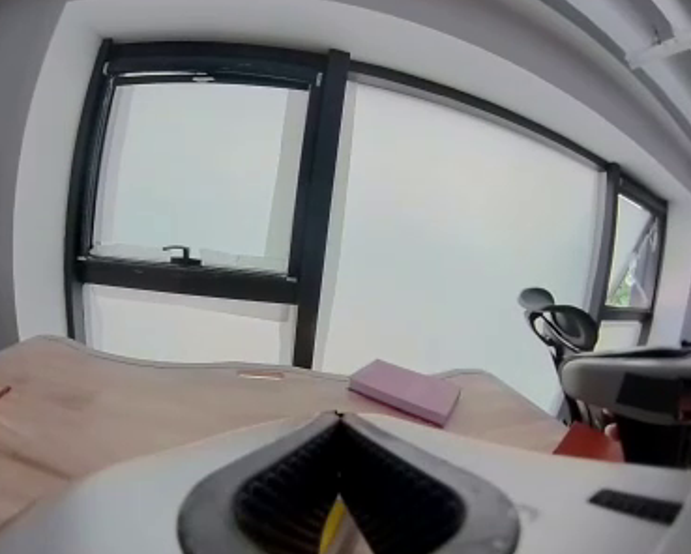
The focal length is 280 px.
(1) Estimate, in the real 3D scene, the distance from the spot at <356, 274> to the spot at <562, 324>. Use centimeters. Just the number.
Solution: 72.3
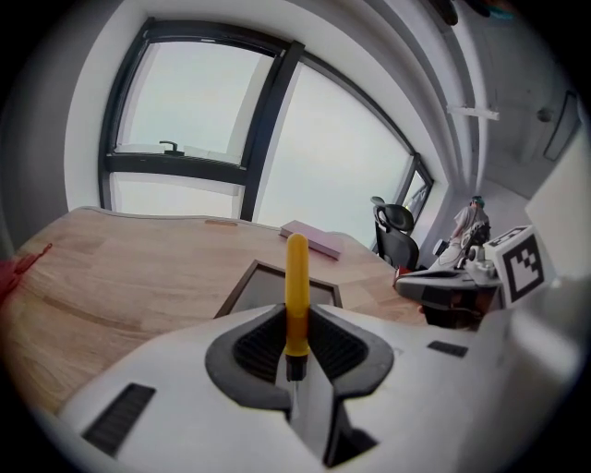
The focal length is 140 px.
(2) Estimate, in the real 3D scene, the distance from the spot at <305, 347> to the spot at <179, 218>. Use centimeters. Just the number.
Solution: 53.6
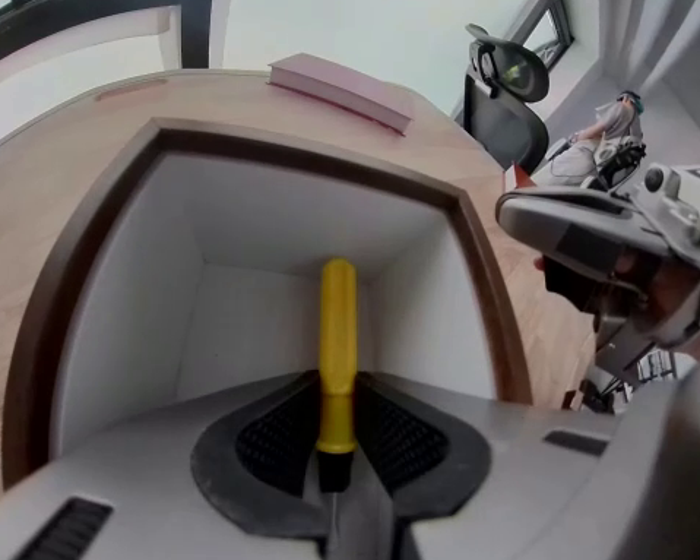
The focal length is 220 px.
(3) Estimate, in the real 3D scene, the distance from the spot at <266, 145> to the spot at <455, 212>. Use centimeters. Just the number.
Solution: 7.5
